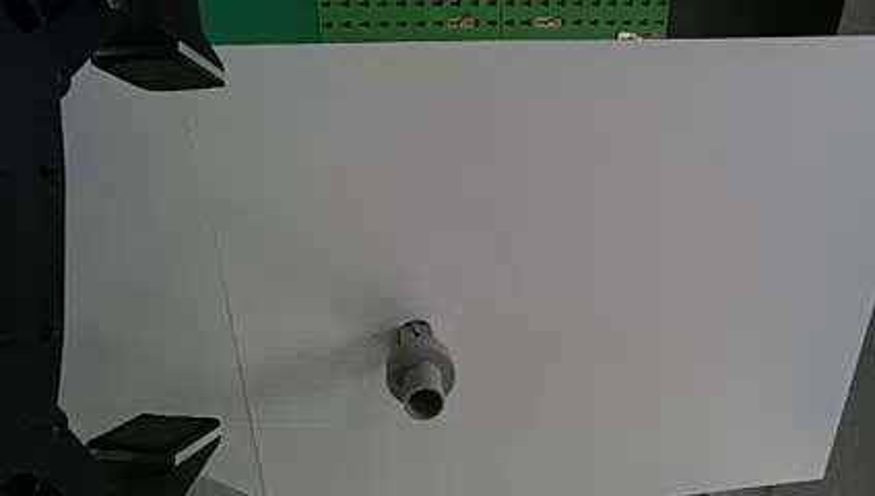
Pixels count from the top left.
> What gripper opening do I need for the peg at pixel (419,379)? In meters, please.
Best guess: 0.065 meters.
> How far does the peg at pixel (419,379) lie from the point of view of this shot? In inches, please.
Looks like 15.4 inches.
